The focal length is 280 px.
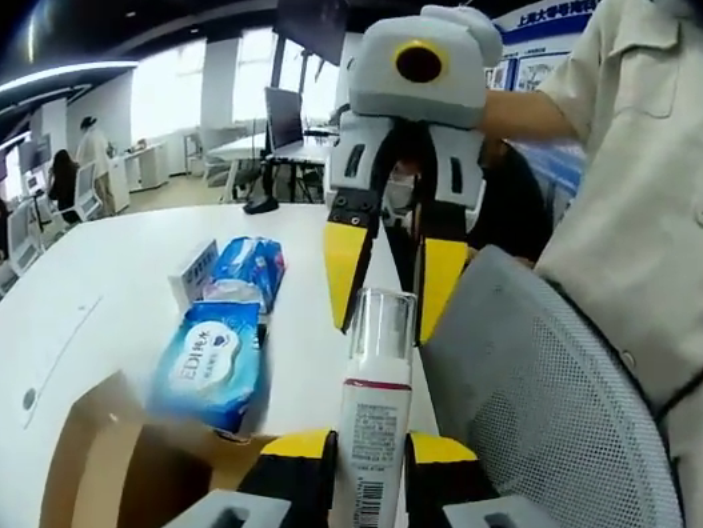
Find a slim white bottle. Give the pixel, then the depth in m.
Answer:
(372, 428), 0.091 m

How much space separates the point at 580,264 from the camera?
0.202 m

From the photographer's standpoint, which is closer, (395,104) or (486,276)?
(395,104)

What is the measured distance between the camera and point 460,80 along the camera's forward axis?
0.118 metres

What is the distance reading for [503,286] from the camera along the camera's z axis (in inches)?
10.96

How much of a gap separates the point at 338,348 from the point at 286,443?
10.13 inches

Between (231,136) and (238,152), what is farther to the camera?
(231,136)

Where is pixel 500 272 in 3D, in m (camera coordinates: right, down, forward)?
(0.168, 0.006, 0.286)

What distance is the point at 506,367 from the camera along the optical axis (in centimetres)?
24.4

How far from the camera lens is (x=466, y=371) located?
286 millimetres

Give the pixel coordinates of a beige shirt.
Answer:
(678, 195)

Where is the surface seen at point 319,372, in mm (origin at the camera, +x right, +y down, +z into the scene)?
(-38, 123, 303)

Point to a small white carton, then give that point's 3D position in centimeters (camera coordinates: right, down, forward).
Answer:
(194, 272), at (-23.5, 0.6, 37.2)

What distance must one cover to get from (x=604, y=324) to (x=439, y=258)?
0.190 m

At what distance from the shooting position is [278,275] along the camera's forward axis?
17.38 inches

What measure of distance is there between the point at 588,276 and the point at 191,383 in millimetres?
397

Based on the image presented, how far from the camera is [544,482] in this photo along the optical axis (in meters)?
0.144

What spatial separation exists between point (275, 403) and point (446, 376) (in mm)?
202

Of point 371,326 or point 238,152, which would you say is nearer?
point 371,326

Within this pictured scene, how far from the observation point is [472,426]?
246 mm
